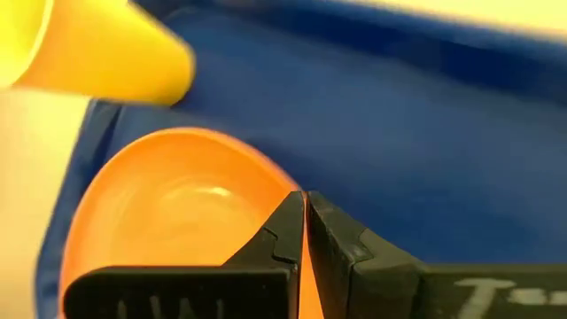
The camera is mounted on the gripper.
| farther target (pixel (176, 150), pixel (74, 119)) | pixel (74, 119) |
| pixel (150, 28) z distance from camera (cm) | 18.9 |
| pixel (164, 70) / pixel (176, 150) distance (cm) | 6.0 |
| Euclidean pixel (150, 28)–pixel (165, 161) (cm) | 8.9 |
